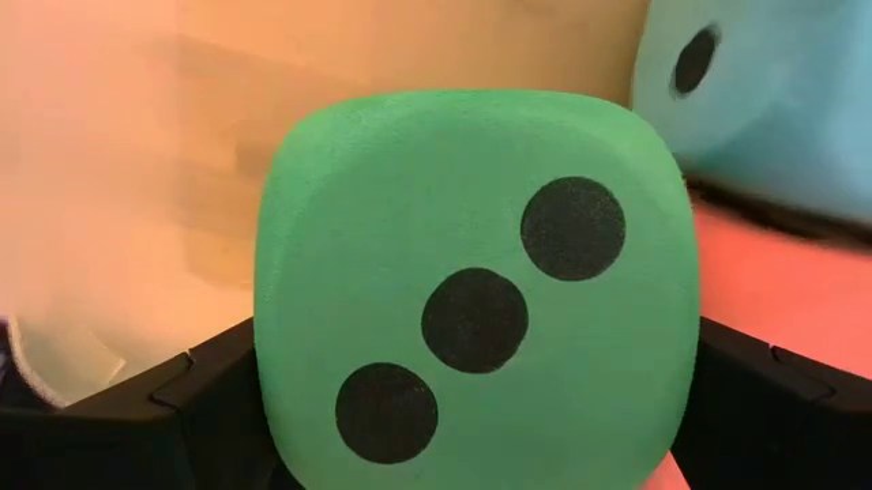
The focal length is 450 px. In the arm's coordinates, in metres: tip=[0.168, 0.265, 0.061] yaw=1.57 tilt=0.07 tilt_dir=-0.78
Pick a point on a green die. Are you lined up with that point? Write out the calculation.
Green die: pixel (477, 297)
Going straight down, the gripper lands at: (477, 317)
Offset right in the image ≈ -0.002 m
Offset up in the image ≈ 0.026 m
Image right, in the arm's axes = (cos(yaw), sin(yaw)) = (cos(1.57), sin(1.57)) = (0.001, 1.000)
Image up, in the arm's axes = (-sin(yaw), cos(yaw)) = (-1.000, 0.001)
Move = offset right × image right + offset up × image up = -0.002 × (0.001, 1.000) + 0.026 × (-1.000, 0.001) = (-0.026, -0.002) m
New position = tip + move = (0.168, 0.265) + (-0.026, -0.002) = (0.142, 0.263) m
Distance to move = √((-0.026)² + (-0.002)²) = 0.026 m
Lined up (within 0.02 m)? 0.026 ≥ 0.02, so no
